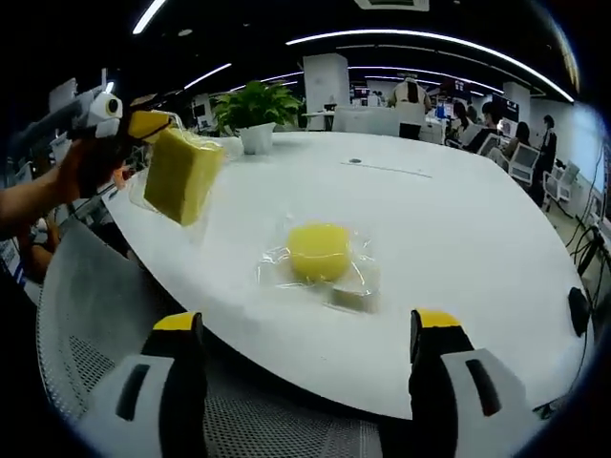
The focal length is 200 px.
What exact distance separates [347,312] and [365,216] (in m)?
0.195

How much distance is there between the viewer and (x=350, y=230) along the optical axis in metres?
0.316

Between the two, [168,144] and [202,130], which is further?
[202,130]

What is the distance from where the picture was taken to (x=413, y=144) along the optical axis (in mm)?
808

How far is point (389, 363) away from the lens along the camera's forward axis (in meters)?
0.145

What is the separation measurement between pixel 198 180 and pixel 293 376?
7.84 inches

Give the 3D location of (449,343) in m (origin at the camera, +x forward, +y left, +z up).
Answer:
(0.060, -0.063, -0.051)

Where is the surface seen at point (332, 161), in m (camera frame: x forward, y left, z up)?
(0.612, -0.083, 0.207)

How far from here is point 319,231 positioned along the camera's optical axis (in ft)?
0.831

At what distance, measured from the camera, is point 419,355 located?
0.064 metres

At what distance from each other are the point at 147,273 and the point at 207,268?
0.455 ft

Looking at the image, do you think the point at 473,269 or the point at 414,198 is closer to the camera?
the point at 473,269

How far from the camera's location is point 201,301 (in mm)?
221

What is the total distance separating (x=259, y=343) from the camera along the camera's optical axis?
17.7 centimetres

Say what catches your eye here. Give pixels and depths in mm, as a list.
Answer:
- white table [458,219]: 309 mm
- potted plant [250,105]: 636 mm
- pale yellow silicone block [181,176]: 152 mm

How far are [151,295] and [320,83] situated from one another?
556.5 cm

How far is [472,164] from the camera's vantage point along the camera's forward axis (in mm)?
594

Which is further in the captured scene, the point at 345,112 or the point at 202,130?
the point at 202,130
